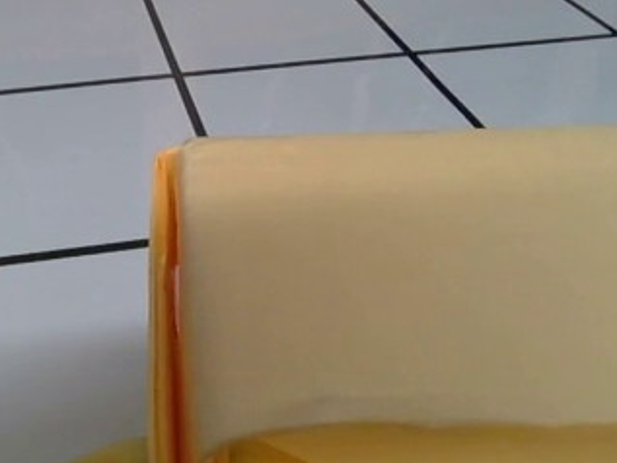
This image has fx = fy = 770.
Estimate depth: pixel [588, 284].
From where the picture was taken, pixel [588, 284] is about 6.7 cm away.
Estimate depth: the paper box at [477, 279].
From where the picture was taken, the paper box at [477, 279] is about 6.7 cm away.
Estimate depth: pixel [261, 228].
From where the picture was taken, pixel [261, 228] is about 7.1 cm away.
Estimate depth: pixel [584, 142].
From where the picture was taken, pixel [584, 142] is about 8.0 cm away.
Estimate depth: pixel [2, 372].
From where the picture was taken, pixel [2, 372] is about 17.9 cm away.
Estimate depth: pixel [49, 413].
From where the picture was taken, pixel [49, 413] is about 17.2 cm away.
